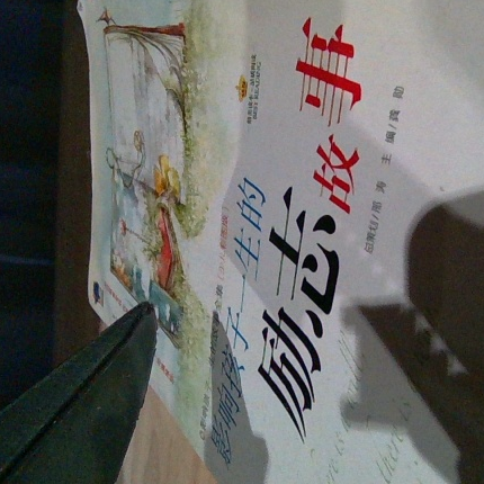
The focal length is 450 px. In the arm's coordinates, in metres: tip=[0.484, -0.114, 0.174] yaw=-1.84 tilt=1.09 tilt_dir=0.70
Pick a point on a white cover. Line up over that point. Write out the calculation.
White cover: pixel (412, 146)
Where the gripper would land: (334, 319)
Error right in the image ≈ 0.028 m
Error up in the image ≈ 0.035 m
Image right, in the arm's axes = (cos(yaw), sin(yaw)) = (cos(-1.84), sin(-1.84)) = (-0.266, -0.964)
Image up, in the arm's axes = (-sin(yaw), cos(yaw)) = (0.964, -0.266)
Move = error right * image right + error up * image up = 0.028 * (-0.266, -0.964) + 0.035 * (0.964, -0.266) = (0.026, -0.036) m
Goal = tip + move = (0.484, -0.114) + (0.026, -0.036) = (0.510, -0.150) m
Length of the move = sqrt(0.026^2 + (-0.036)^2) = 0.044 m
Lined up to begin with (within 0.02 m)? 0.044 >= 0.02, so no
